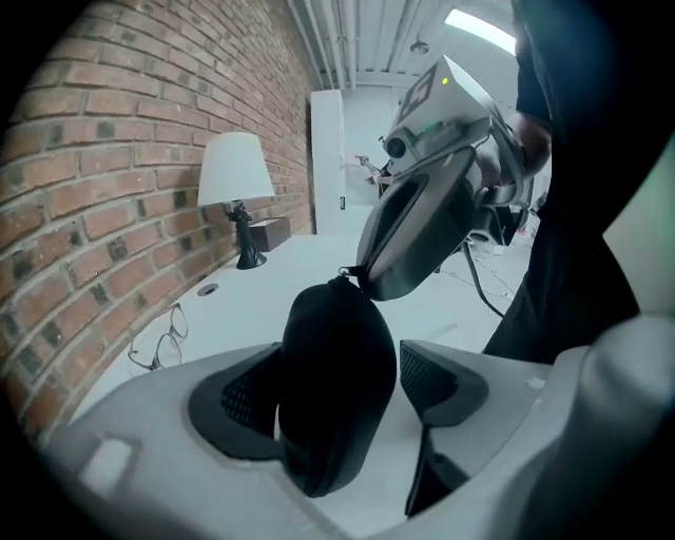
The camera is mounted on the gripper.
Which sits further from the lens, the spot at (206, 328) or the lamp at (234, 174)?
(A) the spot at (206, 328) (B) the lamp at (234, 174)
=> B
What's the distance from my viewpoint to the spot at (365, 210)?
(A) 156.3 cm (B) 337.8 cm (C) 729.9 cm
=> A
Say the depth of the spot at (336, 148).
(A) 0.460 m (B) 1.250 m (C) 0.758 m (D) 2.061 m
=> B
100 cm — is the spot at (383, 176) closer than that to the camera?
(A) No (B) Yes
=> A
